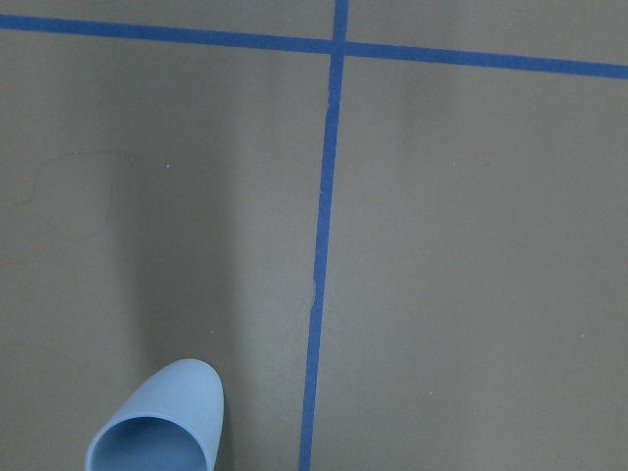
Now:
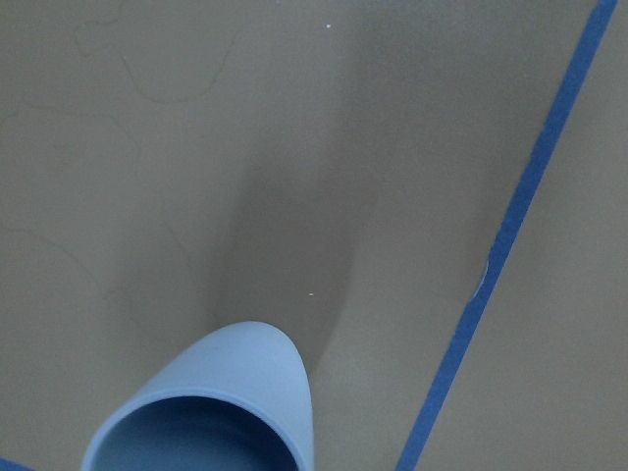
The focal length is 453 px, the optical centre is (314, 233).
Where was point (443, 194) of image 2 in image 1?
[273, 247]
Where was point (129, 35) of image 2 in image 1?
[45, 206]
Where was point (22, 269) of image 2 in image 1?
[23, 369]
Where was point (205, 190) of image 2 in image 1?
[124, 287]
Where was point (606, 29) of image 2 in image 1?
[339, 121]
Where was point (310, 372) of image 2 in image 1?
[228, 379]
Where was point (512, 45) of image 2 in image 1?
[285, 146]
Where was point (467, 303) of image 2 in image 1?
[311, 308]
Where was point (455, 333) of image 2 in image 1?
[310, 328]
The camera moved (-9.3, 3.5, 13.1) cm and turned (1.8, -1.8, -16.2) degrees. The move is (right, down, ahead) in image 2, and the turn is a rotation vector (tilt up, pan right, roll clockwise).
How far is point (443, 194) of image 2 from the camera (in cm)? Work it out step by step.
Same point in image 1: (273, 247)
Lens distortion: small
Without the rotation = (273, 247) rotated by (-1.8, 1.8, 16.2) degrees = (283, 251)
Disparity in x = 283 − 443 = -160 px
Pixels from centre = 283 − 314 = -31 px
Depth = (focal length × move right − pixels from centre × move ahead) ÷ disparity = (453 × (-9.3) − (-31) × 13.1) ÷ (-160) = (-4212.9 − (-406.1)) ÷ (-160) = -3806.8 ÷ (-160) = 23.8 cm
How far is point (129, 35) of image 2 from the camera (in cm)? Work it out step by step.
Same point in image 1: (45, 206)
Lens distortion: small
Without the rotation = (45, 206) rotated by (-1.8, 1.8, 16.2) degrees = (80, 150)
Disparity in y = 150 − 35 = 115 px
Pixels from centre = 150 − 233 = -83 px
Depth = (focal length × move down − pixels from centre × move ahead) ÷ disparity = (453 × 3.5 − (-83) × 13.1) ÷ 115 = (1585.5 − (-1087.3)) ÷ 115 = 2672.8 ÷ 115 = 23.2 cm
